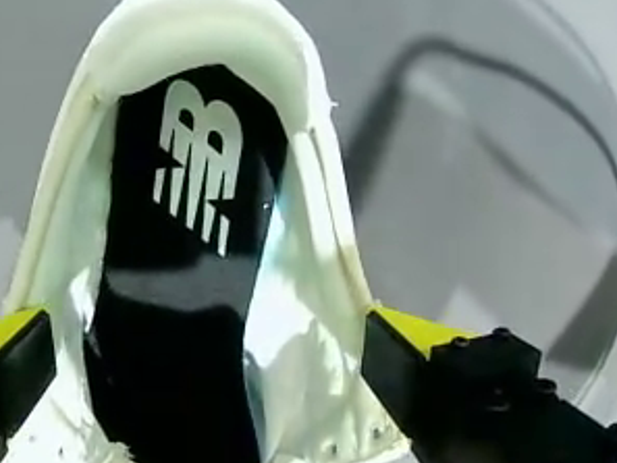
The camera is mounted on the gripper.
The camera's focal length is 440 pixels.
Which is the closer of the two, the surface at (418, 389) or the surface at (435, 15)?
=> the surface at (418, 389)
camera distance: the surface at (455, 133) less than the surface at (34, 453)? (yes/no)
=> no
How far from the surface at (65, 146) is the surface at (418, 389)?
=> 10.4 cm
